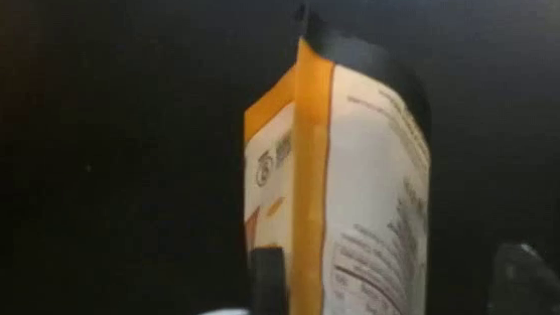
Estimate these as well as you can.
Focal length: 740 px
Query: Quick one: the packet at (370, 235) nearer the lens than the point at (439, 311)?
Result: yes
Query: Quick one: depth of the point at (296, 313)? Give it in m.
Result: 0.150 metres
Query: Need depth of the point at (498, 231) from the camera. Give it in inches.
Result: 12.6 inches
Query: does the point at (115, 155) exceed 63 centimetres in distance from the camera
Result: no
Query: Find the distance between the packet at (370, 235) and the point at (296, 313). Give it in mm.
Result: 23 millimetres
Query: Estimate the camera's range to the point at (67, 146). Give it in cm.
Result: 31.5 centimetres
